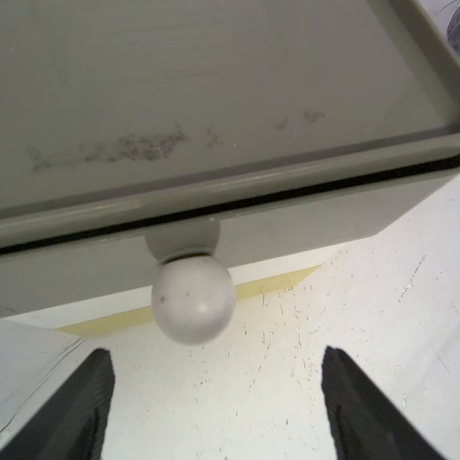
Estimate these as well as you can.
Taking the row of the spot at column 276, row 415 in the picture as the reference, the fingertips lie above it.
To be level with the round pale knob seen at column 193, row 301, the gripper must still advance 0.5 in.
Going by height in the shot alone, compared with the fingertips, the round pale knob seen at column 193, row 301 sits higher.
